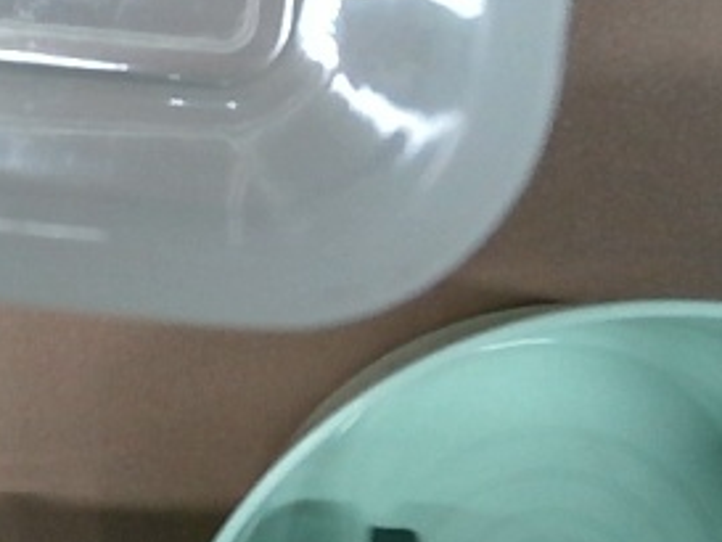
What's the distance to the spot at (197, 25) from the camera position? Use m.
0.148 metres
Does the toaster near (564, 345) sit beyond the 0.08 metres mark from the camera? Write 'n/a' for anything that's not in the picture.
n/a
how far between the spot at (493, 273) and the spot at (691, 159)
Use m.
0.034 metres
